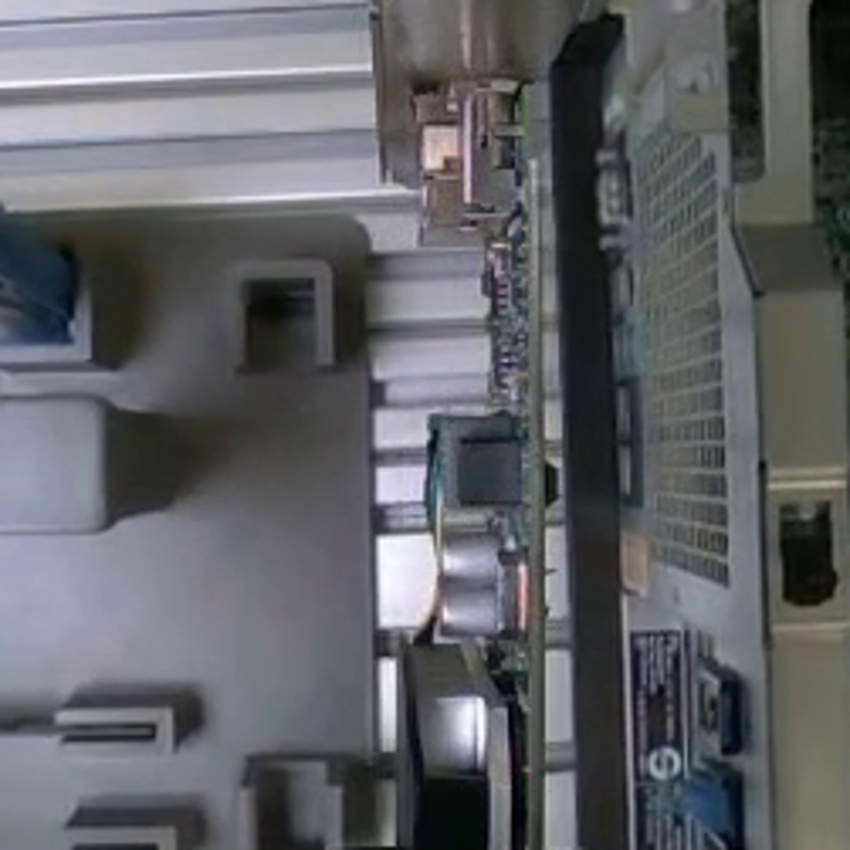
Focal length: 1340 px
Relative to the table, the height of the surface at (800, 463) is 17.0 cm.
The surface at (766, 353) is 17.0 cm above the table.
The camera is 42.2 cm above the table.
